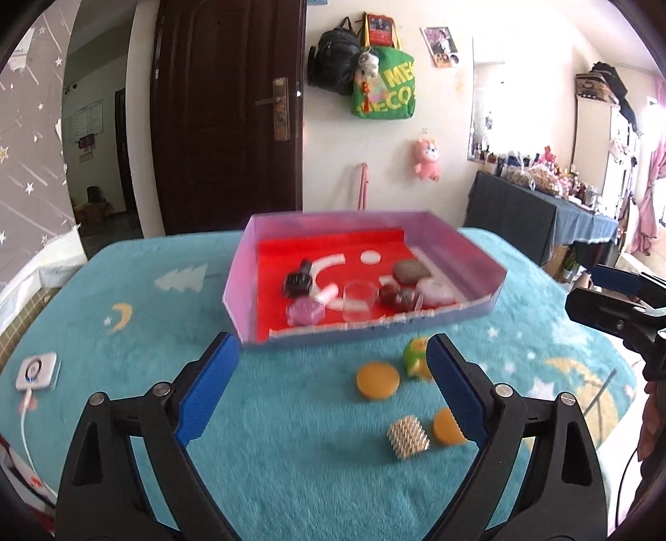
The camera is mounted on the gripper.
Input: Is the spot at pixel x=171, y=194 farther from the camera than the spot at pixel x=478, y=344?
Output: Yes.
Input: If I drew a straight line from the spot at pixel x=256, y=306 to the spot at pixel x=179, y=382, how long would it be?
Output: 237 mm.
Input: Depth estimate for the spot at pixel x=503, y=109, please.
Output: 1189 mm.
